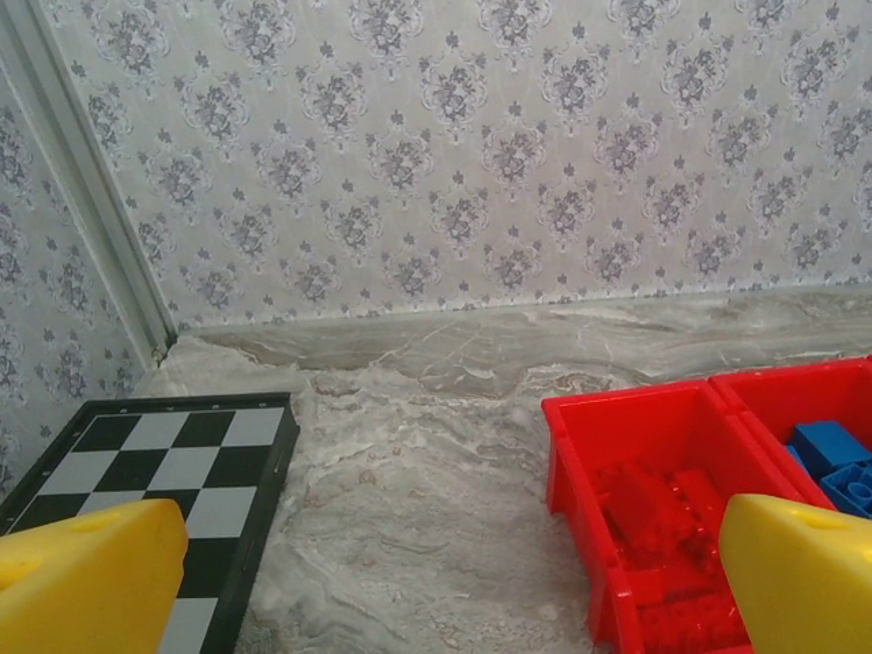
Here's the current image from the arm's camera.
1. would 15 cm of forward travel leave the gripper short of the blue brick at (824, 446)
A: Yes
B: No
A
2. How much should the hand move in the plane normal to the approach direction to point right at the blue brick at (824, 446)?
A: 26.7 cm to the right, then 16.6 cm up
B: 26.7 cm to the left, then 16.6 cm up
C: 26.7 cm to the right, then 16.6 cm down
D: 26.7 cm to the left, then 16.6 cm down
C
